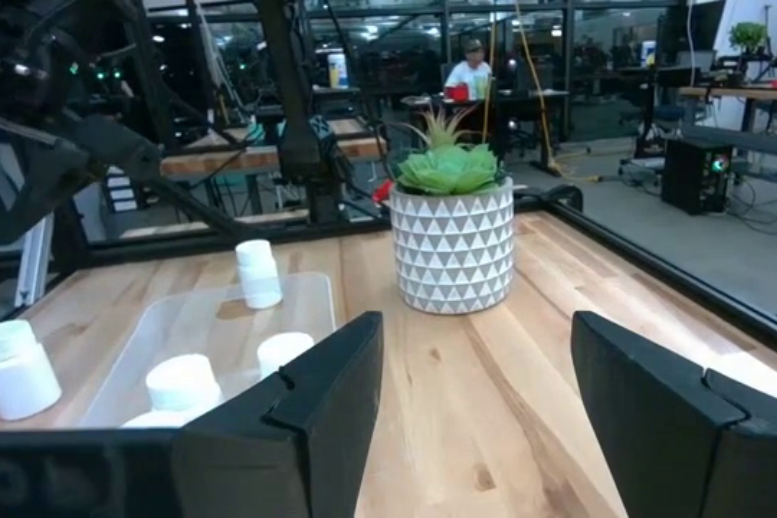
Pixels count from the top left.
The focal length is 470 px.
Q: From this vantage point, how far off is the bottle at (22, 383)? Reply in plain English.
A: I'd estimate 14.2in.
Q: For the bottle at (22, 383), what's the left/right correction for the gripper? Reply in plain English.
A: Close to 13.3in left.
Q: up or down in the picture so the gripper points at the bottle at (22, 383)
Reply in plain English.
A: Down, as the camera sees it.
